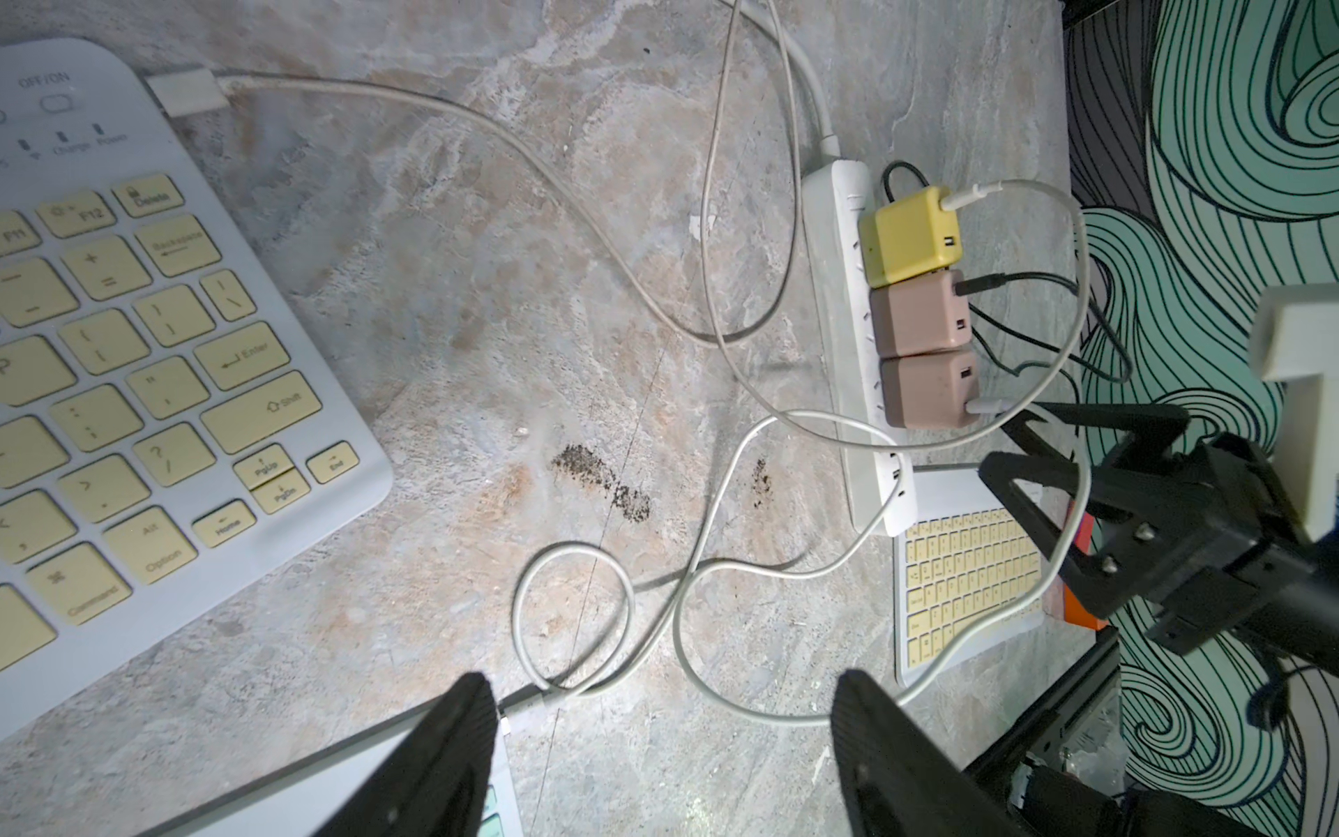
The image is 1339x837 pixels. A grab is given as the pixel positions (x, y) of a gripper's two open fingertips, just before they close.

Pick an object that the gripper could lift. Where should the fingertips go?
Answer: [[589, 276], [618, 239]]

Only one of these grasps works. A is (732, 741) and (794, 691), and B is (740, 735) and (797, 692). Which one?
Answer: A

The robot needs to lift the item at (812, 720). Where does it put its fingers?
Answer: [[759, 739], [772, 688]]

